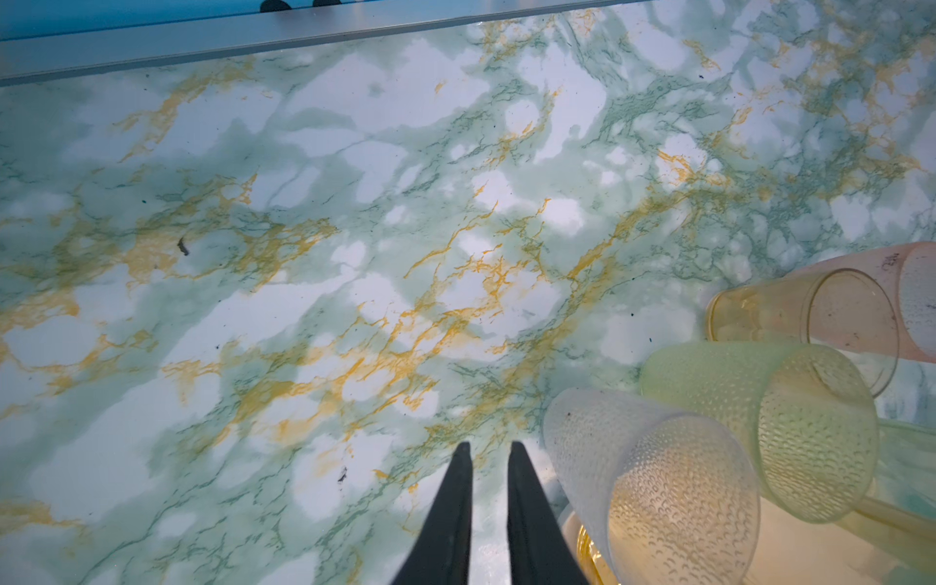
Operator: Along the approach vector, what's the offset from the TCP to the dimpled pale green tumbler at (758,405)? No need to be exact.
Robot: 5 cm or so.
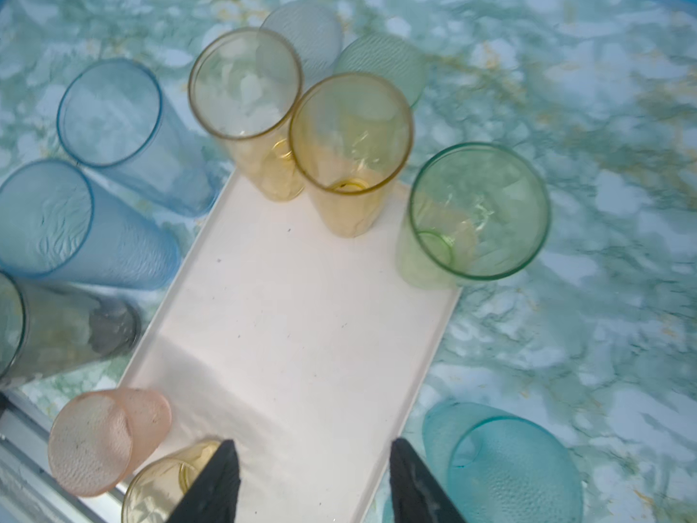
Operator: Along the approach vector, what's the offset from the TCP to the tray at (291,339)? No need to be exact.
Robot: 21 cm or so.
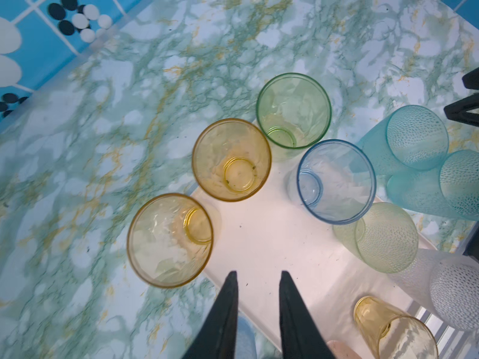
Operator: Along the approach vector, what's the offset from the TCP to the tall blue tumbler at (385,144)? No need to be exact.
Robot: 17 cm or so.
